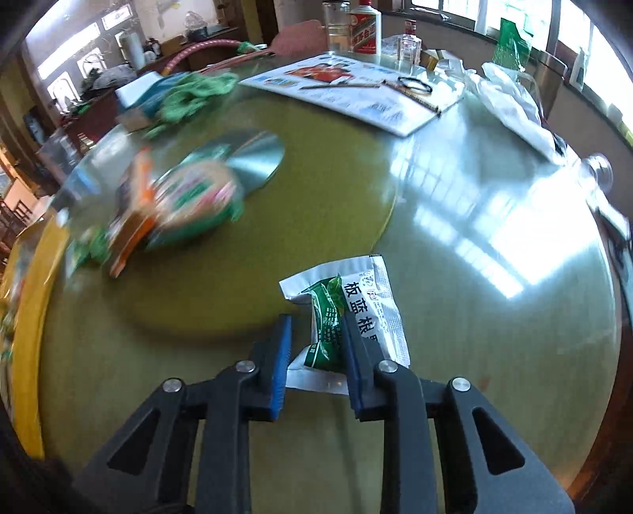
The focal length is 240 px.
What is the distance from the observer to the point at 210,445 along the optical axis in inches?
1.66

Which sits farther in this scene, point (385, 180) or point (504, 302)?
point (385, 180)

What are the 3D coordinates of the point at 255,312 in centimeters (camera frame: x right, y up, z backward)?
(-3.7, -3.3, -15.0)

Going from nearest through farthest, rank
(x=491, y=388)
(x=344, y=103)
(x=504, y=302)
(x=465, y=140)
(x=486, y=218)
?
(x=491, y=388), (x=504, y=302), (x=486, y=218), (x=465, y=140), (x=344, y=103)

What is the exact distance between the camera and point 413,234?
0.17 metres

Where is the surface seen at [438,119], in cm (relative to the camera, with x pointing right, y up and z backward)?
(15.6, 17.7, -23.9)

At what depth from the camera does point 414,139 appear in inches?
8.57

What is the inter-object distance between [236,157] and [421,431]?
0.25 metres

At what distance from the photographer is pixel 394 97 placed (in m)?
0.26

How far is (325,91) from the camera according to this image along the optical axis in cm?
27.8

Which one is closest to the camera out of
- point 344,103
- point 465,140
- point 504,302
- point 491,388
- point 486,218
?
point 491,388

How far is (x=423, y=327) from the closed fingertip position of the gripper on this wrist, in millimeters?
77

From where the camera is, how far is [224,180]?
0.17m

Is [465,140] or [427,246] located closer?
[427,246]

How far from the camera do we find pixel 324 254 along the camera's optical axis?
164 millimetres

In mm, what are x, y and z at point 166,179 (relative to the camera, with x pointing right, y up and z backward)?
(-135, 74, -185)

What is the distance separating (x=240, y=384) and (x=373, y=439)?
111 millimetres

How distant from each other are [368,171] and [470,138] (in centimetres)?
15.9

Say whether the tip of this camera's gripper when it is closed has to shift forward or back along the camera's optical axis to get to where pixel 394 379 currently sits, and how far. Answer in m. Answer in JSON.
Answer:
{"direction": "back", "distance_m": 0.060}

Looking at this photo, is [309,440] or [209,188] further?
[209,188]

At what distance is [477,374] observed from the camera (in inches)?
4.99

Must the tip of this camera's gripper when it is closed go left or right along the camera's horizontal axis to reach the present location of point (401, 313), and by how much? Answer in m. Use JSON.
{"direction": "right", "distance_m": 0.058}

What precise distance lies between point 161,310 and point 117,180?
246mm

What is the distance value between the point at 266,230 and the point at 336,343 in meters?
0.10

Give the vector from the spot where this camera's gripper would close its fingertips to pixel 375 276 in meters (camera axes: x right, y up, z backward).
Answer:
(0.033, 0.028, -0.003)

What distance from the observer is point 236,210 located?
0.556 ft

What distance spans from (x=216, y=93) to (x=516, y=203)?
1.436 feet
